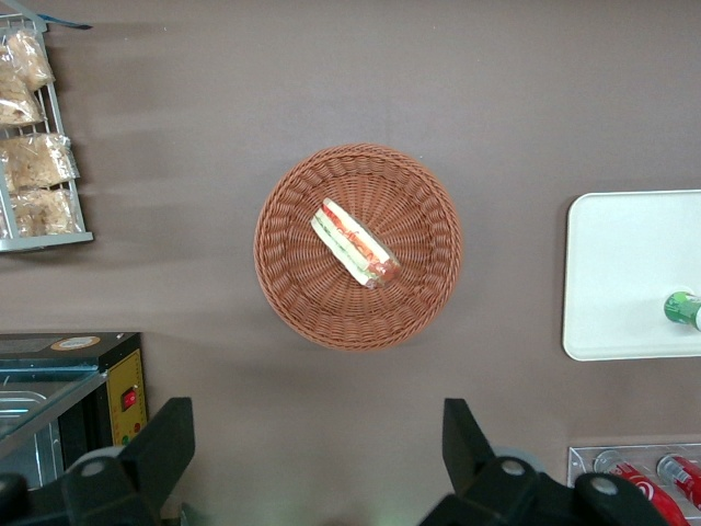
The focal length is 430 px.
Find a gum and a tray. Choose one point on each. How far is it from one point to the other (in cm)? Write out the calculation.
Gum: at (682, 309), depth ≈ 61.3 cm
Tray: at (624, 274), depth ≈ 64.1 cm
Difference in the image plane ≈ 8.4 cm
Depth difference = 64.1 − 61.3 = 2.8 cm
Total distance = √(difference in the image plane² + depth difference²) = √(8.4² + 2.8²) = 8.9 cm
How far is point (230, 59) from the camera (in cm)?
58.3
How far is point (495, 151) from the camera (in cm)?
61.1
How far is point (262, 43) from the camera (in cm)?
58.1
